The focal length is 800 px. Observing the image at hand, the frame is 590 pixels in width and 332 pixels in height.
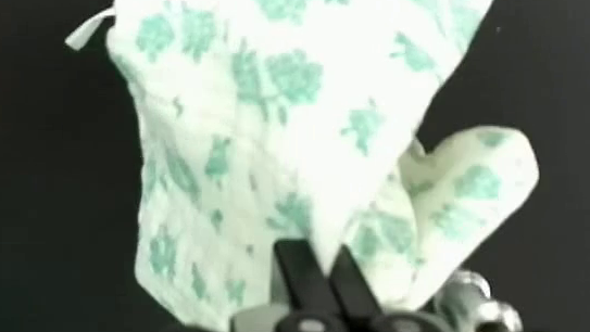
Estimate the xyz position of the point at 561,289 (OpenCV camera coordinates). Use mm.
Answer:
(138, 66, 446)

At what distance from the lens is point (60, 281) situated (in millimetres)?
446

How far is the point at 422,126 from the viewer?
401 millimetres

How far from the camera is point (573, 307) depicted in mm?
451

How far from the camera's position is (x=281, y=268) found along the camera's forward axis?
155 millimetres

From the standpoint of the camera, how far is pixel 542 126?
40.0 cm

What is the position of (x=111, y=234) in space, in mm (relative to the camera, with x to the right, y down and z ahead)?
(-102, 38, 430)

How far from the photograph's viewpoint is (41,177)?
0.414 m

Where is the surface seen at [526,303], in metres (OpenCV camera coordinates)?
(0.122, 0.075, 0.450)

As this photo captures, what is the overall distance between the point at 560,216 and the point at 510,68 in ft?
0.284

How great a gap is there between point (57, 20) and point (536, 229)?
26.2 centimetres

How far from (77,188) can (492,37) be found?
218 mm

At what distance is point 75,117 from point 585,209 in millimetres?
259

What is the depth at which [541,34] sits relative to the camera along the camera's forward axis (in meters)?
0.378

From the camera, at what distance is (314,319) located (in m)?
0.130

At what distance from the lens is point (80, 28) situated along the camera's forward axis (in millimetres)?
365
